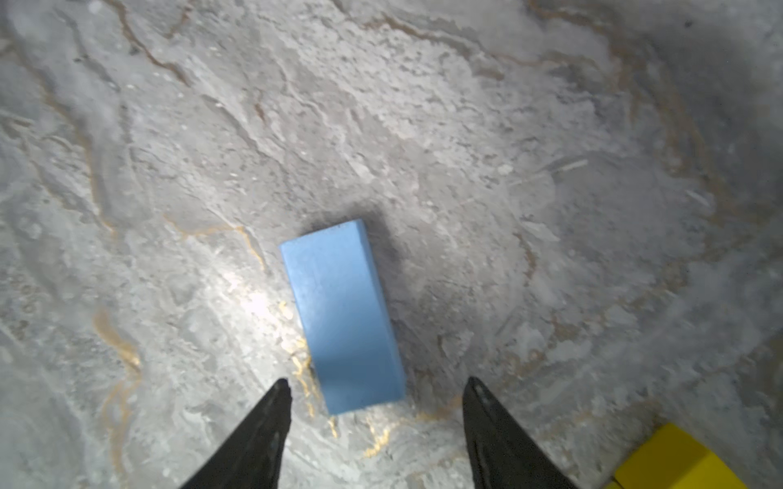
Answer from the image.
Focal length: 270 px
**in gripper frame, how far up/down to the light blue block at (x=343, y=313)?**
up: 2.4 centimetres

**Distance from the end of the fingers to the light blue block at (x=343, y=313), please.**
3.0 centimetres

